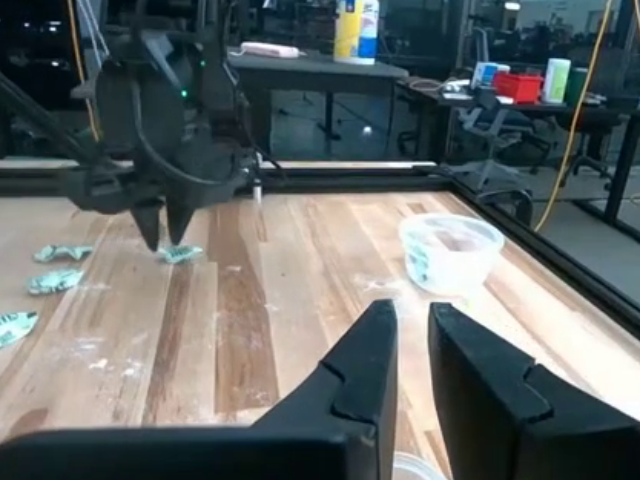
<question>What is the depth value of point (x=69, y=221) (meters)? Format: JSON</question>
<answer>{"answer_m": 0.63}</answer>
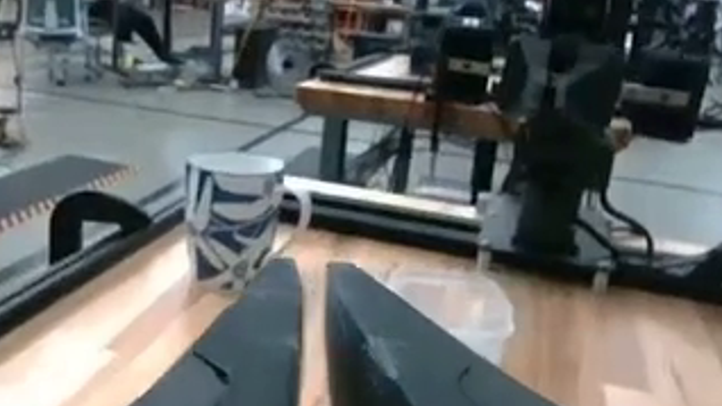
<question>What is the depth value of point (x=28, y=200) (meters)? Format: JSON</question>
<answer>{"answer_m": 3.16}</answer>
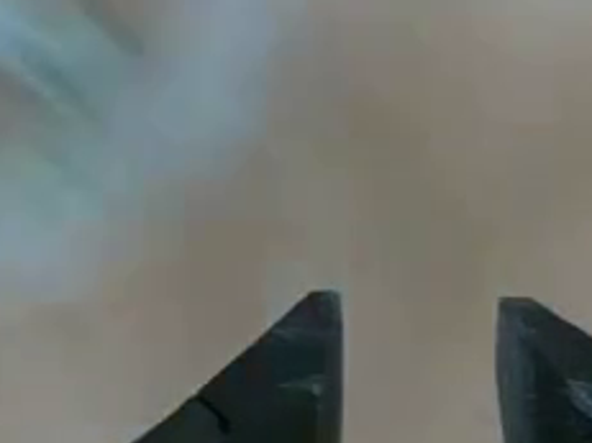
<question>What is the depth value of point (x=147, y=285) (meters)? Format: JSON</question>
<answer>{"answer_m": 0.18}</answer>
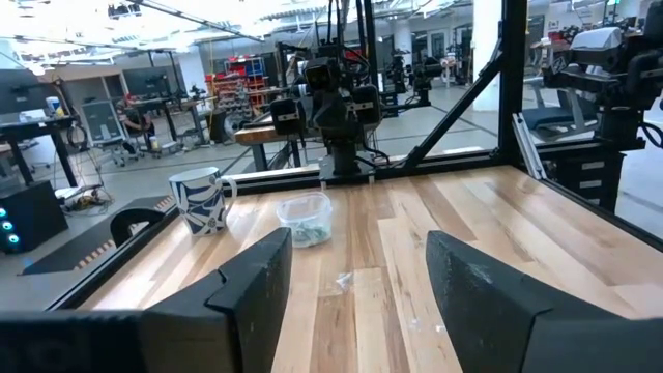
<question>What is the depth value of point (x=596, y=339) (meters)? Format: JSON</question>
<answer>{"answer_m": 0.05}</answer>
